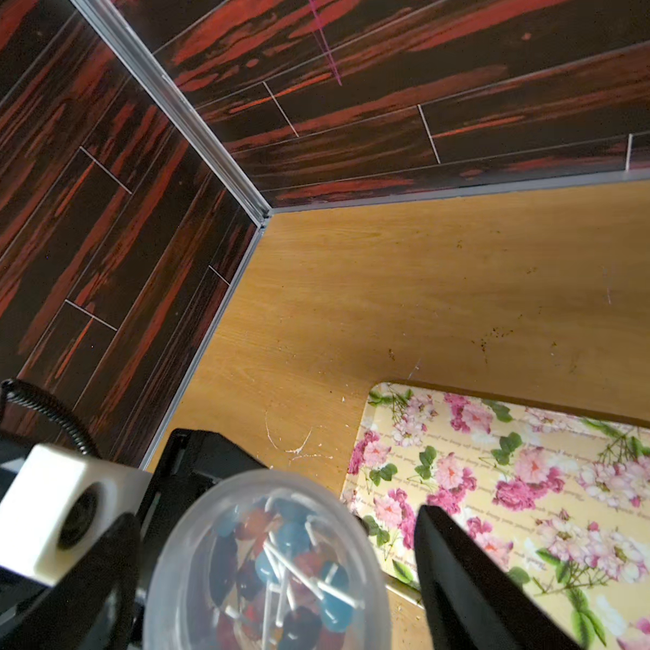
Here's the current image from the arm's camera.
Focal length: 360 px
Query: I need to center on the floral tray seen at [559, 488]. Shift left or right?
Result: I'd say right.
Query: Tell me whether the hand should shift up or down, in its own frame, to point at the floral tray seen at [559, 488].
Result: Move down.
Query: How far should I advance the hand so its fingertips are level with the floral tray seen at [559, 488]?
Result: 18.8 cm in the pointing direction.
